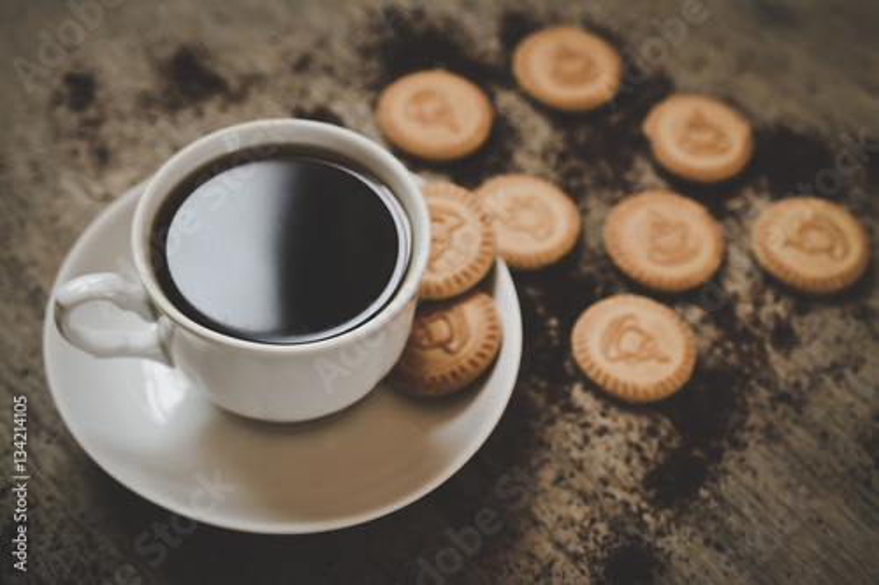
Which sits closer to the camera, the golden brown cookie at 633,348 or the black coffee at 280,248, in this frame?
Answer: the black coffee
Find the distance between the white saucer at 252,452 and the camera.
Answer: 32.4 centimetres
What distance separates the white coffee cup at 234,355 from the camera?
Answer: 28.7 centimetres
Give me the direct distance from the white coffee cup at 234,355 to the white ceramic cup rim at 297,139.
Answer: 7.6 centimetres
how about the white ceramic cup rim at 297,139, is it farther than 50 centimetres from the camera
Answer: no
